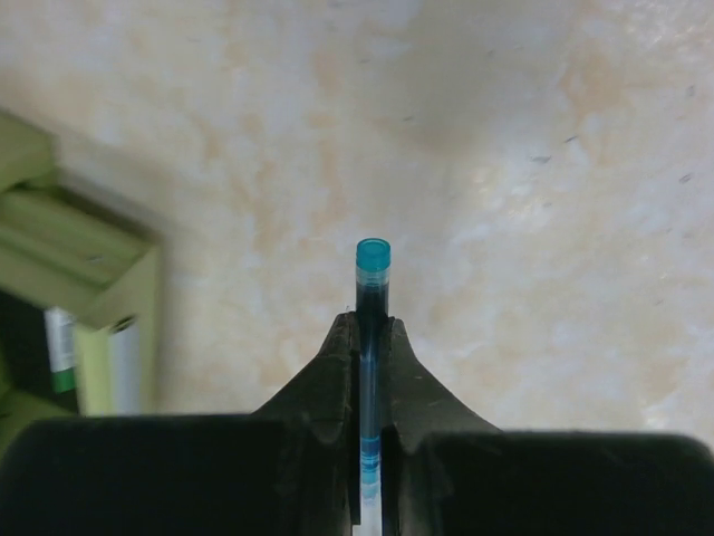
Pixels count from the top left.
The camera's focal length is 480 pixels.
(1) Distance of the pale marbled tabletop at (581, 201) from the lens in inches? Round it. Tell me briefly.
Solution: 7 inches or so.
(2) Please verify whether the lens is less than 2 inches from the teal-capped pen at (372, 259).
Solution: nope
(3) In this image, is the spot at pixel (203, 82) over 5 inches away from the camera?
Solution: yep
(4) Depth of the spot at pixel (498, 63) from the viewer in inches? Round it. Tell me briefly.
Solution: It's roughly 6 inches from the lens.
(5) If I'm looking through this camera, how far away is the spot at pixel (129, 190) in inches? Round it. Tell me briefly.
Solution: Somewhere near 10 inches.
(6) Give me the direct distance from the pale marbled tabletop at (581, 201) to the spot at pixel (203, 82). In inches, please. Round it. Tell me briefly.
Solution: Roughly 6 inches.
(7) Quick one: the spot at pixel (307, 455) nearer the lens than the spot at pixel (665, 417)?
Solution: yep
